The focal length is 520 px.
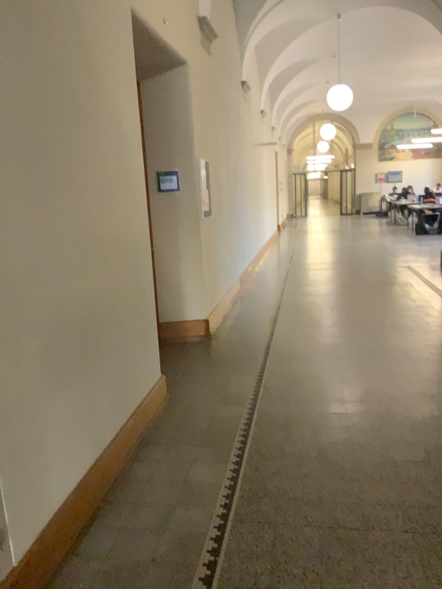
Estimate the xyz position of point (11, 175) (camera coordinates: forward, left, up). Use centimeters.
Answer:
(190, 77, 44)

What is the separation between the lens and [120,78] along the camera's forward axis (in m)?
3.05

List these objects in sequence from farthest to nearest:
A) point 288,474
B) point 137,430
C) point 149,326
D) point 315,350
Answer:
point 315,350
point 149,326
point 137,430
point 288,474

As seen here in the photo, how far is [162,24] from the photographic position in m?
3.88

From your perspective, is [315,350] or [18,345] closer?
[18,345]

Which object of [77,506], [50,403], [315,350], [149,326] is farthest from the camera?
[315,350]

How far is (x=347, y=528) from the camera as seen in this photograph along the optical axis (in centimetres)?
231

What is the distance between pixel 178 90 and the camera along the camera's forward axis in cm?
484

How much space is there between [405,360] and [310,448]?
1.76 m

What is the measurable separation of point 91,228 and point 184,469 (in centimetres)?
140

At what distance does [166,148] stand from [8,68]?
3.14 m

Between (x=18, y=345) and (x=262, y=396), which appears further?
(x=262, y=396)

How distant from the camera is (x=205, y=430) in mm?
3314

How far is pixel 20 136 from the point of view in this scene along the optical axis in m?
1.97

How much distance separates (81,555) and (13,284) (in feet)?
3.97

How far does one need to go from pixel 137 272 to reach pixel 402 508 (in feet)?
6.49

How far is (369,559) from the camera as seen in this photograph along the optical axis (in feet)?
6.94

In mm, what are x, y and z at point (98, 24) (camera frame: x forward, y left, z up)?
(2747, 651, 1438)

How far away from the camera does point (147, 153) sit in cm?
496

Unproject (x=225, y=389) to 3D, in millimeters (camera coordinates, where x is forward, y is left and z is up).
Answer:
(3985, -34, -732)

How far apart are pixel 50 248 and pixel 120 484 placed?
1338 millimetres

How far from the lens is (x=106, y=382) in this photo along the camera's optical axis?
280 centimetres
